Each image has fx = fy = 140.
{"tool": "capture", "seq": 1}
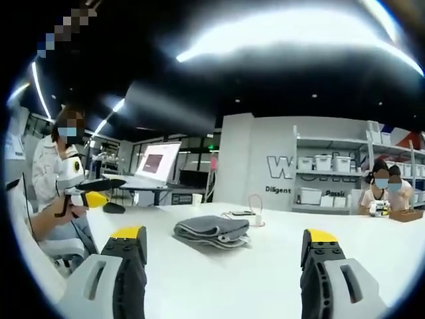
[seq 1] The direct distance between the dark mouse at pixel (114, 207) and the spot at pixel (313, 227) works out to ninety-two centimetres.
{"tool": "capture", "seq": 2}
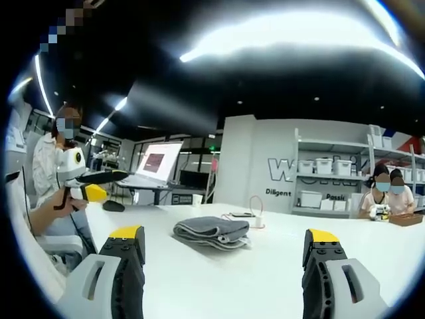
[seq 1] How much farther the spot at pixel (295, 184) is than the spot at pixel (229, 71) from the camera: forty-six centimetres.
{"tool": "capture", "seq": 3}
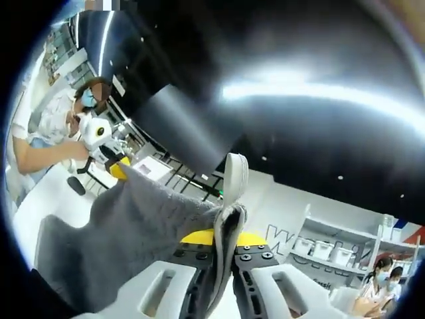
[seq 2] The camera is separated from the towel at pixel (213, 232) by thirty-two centimetres.
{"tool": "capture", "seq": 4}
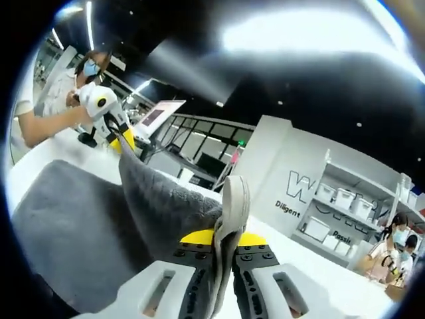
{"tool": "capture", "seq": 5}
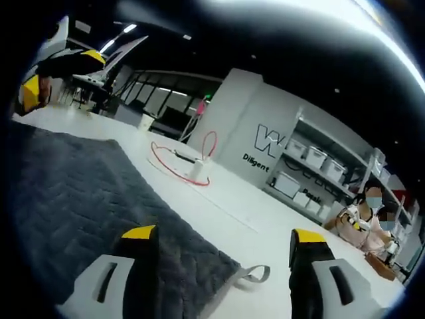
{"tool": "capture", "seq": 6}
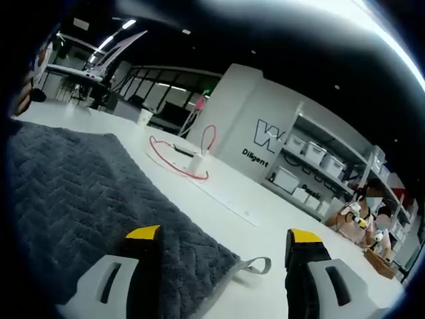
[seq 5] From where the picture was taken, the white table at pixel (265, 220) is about thirty-seven centimetres away.
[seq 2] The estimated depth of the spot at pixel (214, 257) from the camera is twenty-nine centimetres.
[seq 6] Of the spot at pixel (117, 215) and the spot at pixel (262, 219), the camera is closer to the spot at pixel (117, 215).
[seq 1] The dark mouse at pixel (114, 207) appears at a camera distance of forty-four centimetres.
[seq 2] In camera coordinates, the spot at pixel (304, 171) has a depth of two hundred four centimetres.
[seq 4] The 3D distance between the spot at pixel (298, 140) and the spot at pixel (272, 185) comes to one hundred twelve centimetres.
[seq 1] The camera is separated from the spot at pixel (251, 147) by three hundred six centimetres.
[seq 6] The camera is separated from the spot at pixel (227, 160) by two hundred sixty-four centimetres.
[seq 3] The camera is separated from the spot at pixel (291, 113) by one hundred seventy-two centimetres.
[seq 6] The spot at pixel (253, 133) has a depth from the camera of two hundred fifty-one centimetres.
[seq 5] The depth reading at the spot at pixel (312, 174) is two hundred thirteen centimetres.
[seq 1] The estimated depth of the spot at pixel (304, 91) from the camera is two hundred four centimetres.
